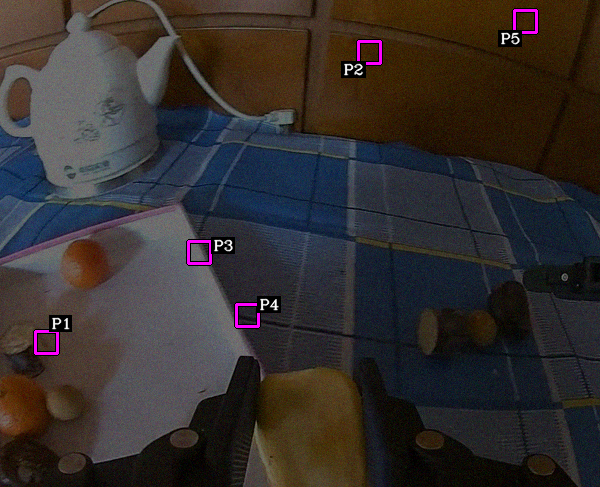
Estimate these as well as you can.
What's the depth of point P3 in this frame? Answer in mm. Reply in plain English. The depth is 267 mm.
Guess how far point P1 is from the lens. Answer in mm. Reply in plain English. The depth is 223 mm.
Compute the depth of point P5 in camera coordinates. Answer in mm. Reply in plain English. 377 mm from the camera.
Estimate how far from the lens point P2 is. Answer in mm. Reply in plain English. Roughly 449 mm.
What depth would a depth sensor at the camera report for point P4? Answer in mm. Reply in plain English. About 265 mm.
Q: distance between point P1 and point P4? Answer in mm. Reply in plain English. 156 mm or so.
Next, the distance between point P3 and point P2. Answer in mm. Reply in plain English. Approximately 359 mm.
